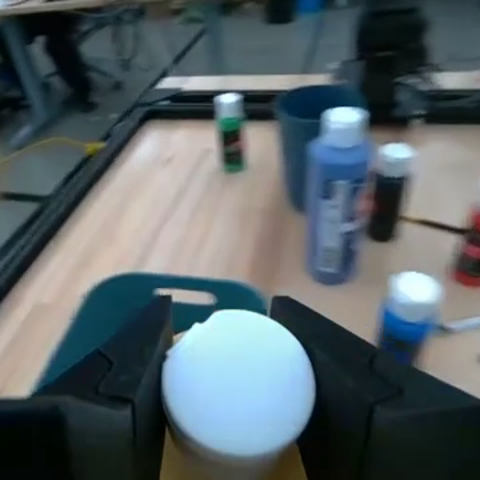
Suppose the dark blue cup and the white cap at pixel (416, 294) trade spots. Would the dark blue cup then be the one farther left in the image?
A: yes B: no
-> B: no
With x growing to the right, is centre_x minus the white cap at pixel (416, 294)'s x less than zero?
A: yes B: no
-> A: yes
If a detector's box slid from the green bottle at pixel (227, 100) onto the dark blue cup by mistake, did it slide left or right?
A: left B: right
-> B: right
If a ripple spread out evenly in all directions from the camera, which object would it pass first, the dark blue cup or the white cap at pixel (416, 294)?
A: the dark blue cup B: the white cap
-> B: the white cap
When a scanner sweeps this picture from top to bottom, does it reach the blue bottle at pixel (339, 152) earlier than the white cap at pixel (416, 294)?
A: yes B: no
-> A: yes
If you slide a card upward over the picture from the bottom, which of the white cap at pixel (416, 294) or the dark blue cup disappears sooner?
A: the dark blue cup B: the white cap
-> B: the white cap
